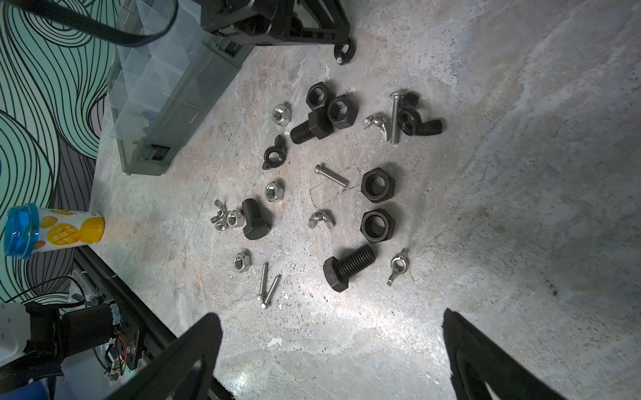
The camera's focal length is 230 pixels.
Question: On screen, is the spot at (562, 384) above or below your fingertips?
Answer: Below.

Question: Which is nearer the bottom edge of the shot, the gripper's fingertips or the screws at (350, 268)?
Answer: The gripper's fingertips.

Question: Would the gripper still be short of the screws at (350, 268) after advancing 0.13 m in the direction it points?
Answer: No.

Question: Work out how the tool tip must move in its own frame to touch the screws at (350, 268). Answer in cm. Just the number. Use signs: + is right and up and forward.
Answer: (1.9, -3.9, 7.4)

